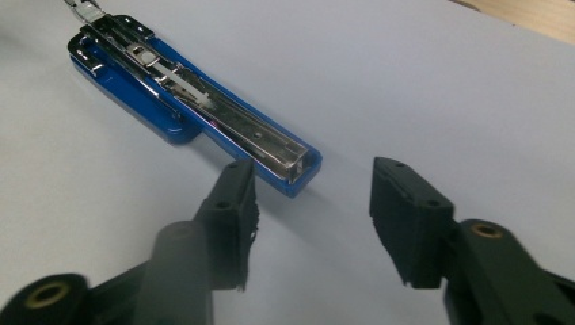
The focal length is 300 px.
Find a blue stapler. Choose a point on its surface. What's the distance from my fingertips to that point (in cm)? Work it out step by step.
Where the fingertips would meet: at (310, 179), depth: about 11.2 cm
Blue stapler: at (185, 104), depth: about 15.9 cm
Ahead = object depth - fingertip depth = 15.9 - 11.2 = 4.7 cm
Right of the fingertips: about -6.4 cm
Down from the fingertips: about -3.8 cm
Total distance = sqrt(ahead^2 + right^2 + down^2) = sqrt(4.7^2 + (-6.4)^2 + (-3.8)^2) = 8.8 cm
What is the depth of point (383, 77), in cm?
20.2
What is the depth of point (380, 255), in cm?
14.5
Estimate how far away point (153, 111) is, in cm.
18.3
